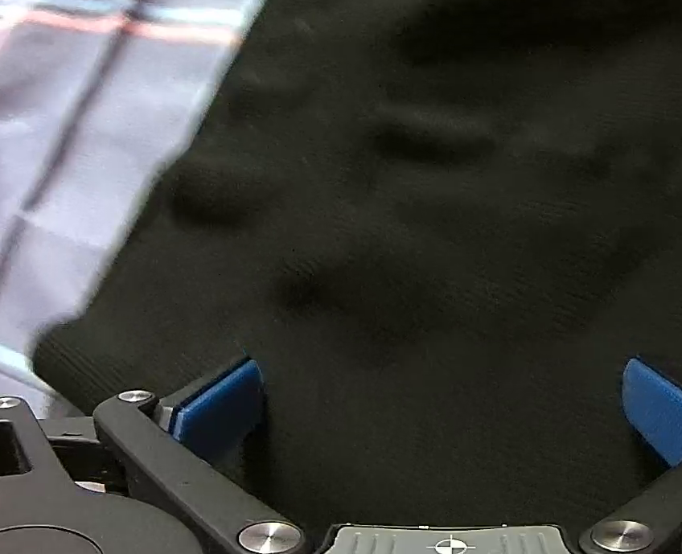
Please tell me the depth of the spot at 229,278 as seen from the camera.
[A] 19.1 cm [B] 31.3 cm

[A] 19.1 cm

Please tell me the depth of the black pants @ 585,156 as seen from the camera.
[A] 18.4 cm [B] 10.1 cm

[A] 18.4 cm

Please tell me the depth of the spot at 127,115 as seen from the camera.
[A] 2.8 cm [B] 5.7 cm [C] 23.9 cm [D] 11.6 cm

[C] 23.9 cm

